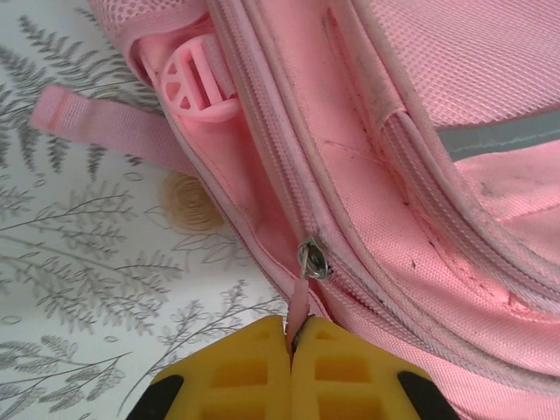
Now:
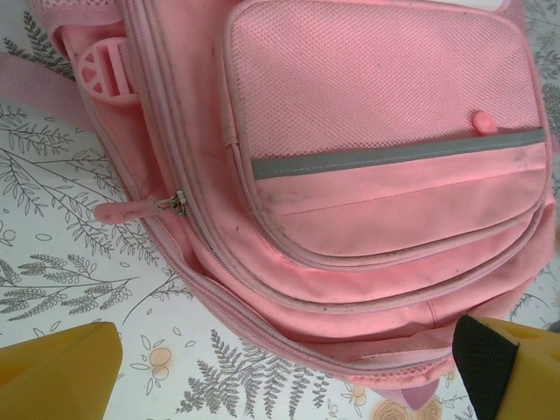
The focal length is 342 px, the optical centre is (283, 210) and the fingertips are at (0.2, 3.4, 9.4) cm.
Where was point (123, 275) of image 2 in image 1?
[111, 352]
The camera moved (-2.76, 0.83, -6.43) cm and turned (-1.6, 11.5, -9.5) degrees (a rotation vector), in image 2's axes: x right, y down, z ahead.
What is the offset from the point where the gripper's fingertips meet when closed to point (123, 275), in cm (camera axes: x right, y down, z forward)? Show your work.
Same point in image 1: (111, 352)
Lens distortion: small
Without the rotation = (111, 352) rotated by (1.6, -11.5, 9.5) degrees = (-8, 320)
Shift in x = -8 - 123 = -131 px
Pixels from centre = -8 - 283 = -291 px
Depth = (focal length · move right - pixels from centre · move ahead) / shift = (342 · (-2.76) - (-291) · (-6.43)) / (-131) = (-943.92 - 1871.13) / (-131) = -2815.05 / (-131) = 21.5 cm
Right of the camera = (x - centre x) · depth / focal length = (123 - 283) · 21.5 / 342 = -10.1 cm
Down from the camera = (y - centre y) · depth / focal length = (275 - 210) · 21.5 / 342 = 4.1 cm
Offset = (right, down, depth) - fingertips = (-10.1, 4.1, 21.5) - (0.2, 3.4, 9.4) = (-10.3, 0.7, 12.1) cm
Between the fingers? no
